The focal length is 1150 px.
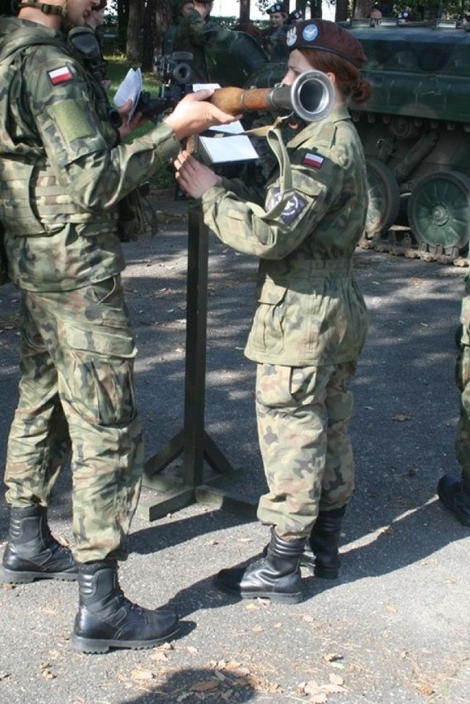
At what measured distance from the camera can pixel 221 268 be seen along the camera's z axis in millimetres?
9337

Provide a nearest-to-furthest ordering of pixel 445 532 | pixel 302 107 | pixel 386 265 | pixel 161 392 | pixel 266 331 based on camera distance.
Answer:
1. pixel 302 107
2. pixel 266 331
3. pixel 445 532
4. pixel 161 392
5. pixel 386 265

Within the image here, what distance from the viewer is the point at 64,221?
3515 millimetres

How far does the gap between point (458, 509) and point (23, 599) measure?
183 cm

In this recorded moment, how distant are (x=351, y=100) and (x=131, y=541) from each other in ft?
6.16

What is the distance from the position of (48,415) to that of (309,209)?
1.13m

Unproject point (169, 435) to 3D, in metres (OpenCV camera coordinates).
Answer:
(-0.32, 0.41, 5.63)

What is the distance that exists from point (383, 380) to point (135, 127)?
315 centimetres

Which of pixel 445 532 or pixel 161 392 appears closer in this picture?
pixel 445 532

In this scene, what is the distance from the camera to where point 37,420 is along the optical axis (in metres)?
3.92

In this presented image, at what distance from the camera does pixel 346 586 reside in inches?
166

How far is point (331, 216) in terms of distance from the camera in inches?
149

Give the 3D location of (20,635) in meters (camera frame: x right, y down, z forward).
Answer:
(-0.70, 0.92, 3.75)

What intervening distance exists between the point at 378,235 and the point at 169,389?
4882mm

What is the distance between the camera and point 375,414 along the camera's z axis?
238 inches

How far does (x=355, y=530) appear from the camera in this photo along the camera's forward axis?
4704 millimetres

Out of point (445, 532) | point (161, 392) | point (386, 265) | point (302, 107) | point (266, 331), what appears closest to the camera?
point (302, 107)

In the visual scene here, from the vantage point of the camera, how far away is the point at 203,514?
15.7 ft

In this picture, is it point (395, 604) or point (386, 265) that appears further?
point (386, 265)

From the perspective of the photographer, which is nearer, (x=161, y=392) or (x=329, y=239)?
(x=329, y=239)

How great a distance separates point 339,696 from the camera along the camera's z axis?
3.50 metres

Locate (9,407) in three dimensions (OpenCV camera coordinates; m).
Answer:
(-1.15, 0.29, 5.84)

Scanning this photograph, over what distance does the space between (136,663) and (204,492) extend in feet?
4.26
